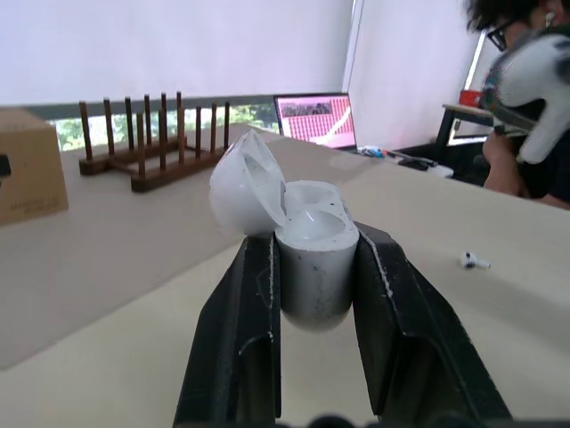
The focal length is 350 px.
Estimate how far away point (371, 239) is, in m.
0.082
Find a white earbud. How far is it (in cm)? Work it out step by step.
Location: (469, 260)
Edge pixels: (461, 256), (483, 269)
Apparent size = sqrt((483 - 461)**2 + (269 - 256)**2) = 26 px
True size ~ 2.6 cm
Distance = focal length * true size / apparent size = 350 * 2.6 / 26 = 35.0 cm
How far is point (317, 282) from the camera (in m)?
0.080
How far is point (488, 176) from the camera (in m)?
0.890
